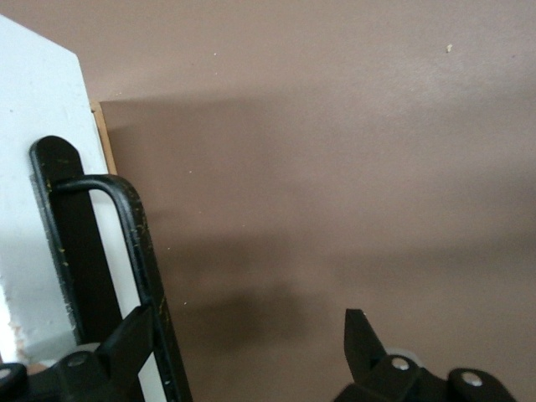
Compared with the jaws, is the handle @ (133, 226) on the left or the right? Use a full sentence. Measured against the claw, the handle @ (133, 226) lies left.
Homework: in the wrist camera image, how far above or below the gripper axis is the handle @ (133, 226)? Use a full sentence. The up/down offset of the handle @ (133, 226) from the tool axis, in the gripper's frame, is 5.5 cm up.
